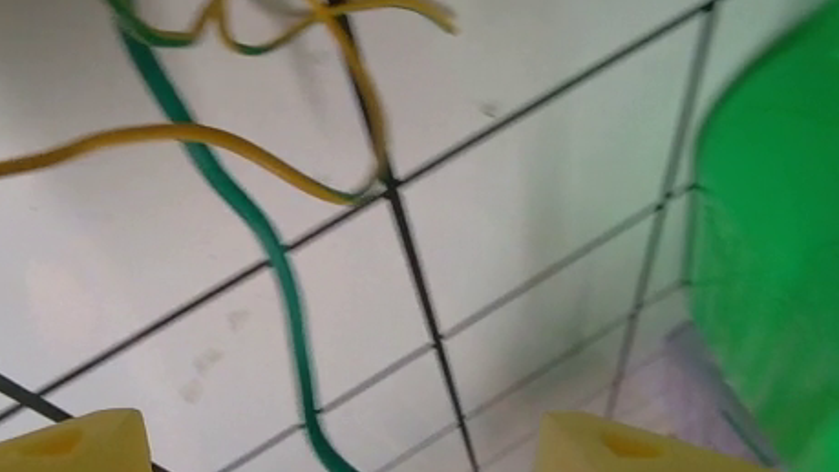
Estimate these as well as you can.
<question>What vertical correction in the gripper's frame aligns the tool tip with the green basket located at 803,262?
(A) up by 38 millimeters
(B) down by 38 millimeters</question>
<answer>(B) down by 38 millimeters</answer>
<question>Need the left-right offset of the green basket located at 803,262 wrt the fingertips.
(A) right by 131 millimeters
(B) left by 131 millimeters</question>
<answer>(A) right by 131 millimeters</answer>
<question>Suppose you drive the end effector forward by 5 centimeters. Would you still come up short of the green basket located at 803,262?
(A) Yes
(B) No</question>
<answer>(A) Yes</answer>
